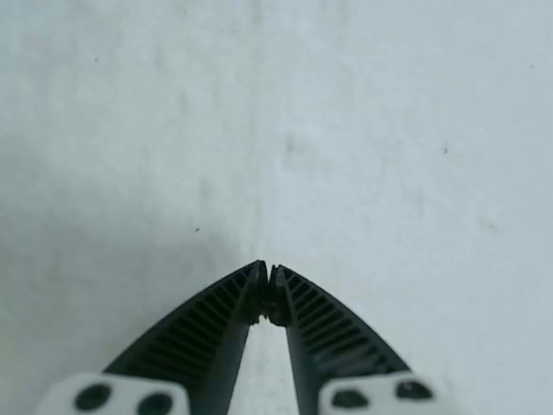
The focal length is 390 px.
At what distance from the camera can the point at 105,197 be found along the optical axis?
13.3 centimetres

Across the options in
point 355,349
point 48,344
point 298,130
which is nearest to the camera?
point 355,349

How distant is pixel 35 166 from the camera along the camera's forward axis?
0.12 m

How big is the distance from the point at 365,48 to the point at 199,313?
14.1cm

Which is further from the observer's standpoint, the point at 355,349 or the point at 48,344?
the point at 48,344

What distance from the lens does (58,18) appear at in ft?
0.42

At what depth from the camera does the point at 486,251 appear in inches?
8.07

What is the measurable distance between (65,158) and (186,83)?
49 millimetres

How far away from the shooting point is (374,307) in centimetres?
17.7

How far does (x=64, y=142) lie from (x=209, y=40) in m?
0.06

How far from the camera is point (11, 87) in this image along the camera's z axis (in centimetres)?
12.3

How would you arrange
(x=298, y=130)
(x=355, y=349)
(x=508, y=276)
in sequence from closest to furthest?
(x=355, y=349), (x=298, y=130), (x=508, y=276)

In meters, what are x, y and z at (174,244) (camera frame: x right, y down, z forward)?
(-0.040, 0.013, 0.141)

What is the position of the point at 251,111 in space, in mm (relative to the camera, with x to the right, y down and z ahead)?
(-13, -38, 156)

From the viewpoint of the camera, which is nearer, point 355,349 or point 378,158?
point 355,349

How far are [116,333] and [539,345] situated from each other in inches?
8.64

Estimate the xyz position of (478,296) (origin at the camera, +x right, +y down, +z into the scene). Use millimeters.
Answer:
(99, 45, 202)

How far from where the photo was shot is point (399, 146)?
0.616 feet

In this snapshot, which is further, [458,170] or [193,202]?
[458,170]

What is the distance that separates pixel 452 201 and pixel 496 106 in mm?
60

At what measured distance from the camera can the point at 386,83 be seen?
7.32 inches

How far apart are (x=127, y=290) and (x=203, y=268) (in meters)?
0.03

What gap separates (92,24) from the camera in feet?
0.44
